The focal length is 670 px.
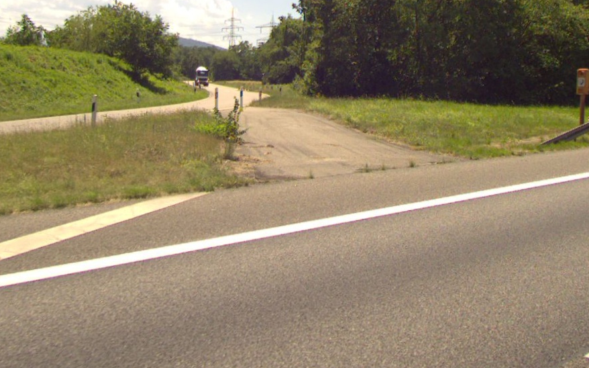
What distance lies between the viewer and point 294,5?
72063mm

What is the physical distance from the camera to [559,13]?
132 feet

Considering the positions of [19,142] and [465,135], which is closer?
[19,142]

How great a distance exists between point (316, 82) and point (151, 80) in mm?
19774

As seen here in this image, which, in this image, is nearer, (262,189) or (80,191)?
(80,191)

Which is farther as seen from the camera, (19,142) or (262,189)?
(19,142)

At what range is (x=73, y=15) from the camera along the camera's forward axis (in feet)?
225

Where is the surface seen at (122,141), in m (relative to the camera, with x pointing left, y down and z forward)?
(3.74, -0.88, 14.27)

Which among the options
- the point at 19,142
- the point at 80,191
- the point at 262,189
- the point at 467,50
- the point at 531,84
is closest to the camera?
the point at 80,191

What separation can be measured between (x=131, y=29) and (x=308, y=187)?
4816 centimetres

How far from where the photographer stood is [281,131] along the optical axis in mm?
19923

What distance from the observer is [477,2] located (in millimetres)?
41895

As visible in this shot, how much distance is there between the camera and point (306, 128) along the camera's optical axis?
2101 centimetres

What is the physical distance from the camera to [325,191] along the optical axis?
10123mm

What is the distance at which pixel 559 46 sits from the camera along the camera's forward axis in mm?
44900

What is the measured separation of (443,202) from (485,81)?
3498cm

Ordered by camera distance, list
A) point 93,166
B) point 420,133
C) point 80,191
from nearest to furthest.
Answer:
point 80,191
point 93,166
point 420,133

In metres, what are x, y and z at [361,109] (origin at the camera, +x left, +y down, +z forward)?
(-2.38, -2.55, 23.87)

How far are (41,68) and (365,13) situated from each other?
2071cm

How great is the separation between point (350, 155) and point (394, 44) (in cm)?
2926

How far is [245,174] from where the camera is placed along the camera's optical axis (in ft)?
36.1

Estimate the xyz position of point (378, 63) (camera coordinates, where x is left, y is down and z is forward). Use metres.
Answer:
(-5.17, -7.11, 40.76)

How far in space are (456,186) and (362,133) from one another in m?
9.58
